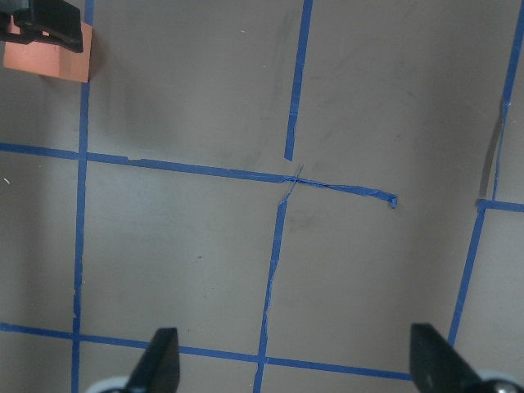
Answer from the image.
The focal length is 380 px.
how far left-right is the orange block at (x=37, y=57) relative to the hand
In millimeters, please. 240 mm left.
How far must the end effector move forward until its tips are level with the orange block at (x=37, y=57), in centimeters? 23.4 cm.
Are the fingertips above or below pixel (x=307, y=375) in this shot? Above.
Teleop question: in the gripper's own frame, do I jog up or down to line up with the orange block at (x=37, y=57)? Up.
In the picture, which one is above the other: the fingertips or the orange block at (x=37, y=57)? The orange block at (x=37, y=57).
